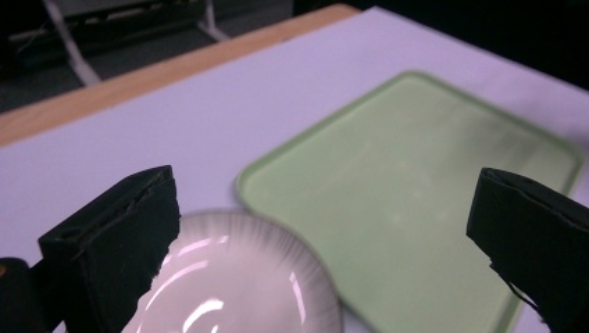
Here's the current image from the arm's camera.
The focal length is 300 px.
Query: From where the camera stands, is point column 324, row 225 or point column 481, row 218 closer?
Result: Point column 481, row 218.
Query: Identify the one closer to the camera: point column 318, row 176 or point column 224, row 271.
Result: Point column 224, row 271.
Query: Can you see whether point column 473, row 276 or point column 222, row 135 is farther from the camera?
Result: Point column 222, row 135.
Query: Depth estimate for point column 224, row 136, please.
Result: Approx. 37.2 centimeters.
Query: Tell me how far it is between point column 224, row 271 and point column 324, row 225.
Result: Approx. 10.2 centimeters.
